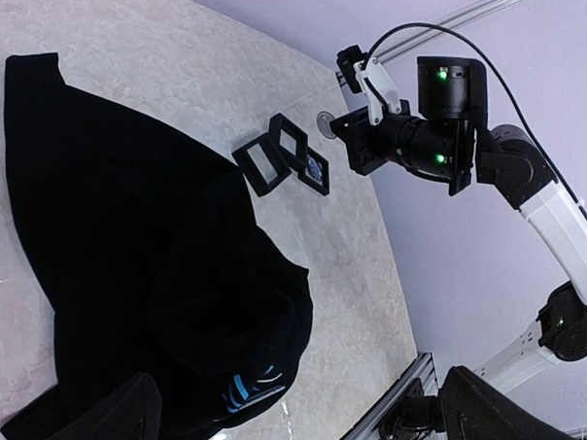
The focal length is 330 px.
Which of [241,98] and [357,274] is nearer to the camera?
[241,98]

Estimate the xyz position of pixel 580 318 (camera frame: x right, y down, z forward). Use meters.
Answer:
(0.352, 0.121, 0.300)

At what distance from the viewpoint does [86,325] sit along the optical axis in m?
0.23

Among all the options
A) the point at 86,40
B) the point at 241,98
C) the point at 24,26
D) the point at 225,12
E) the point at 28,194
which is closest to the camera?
the point at 28,194

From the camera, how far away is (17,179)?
0.686 ft

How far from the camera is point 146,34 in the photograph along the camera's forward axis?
1.202 ft

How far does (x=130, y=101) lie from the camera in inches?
12.95

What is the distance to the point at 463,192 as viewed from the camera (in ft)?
2.24

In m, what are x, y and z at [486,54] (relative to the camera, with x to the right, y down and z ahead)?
(0.438, -0.374, 0.623)

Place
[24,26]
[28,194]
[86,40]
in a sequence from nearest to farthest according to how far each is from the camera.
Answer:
1. [28,194]
2. [24,26]
3. [86,40]

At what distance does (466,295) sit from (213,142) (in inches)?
24.21

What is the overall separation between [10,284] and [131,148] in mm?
177

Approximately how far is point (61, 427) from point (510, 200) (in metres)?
0.44

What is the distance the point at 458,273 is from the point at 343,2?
2.028 feet

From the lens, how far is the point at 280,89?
0.57 m

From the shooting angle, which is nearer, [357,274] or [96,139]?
[96,139]

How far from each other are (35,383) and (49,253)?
0.342ft

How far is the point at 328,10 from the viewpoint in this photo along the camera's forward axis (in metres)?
0.58

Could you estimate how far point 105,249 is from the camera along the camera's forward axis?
253mm

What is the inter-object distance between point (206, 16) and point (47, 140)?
0.35 metres

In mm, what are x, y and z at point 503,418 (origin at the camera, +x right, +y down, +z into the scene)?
(51, 48, 62)

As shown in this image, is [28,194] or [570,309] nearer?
[28,194]

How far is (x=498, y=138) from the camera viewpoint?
0.951 feet
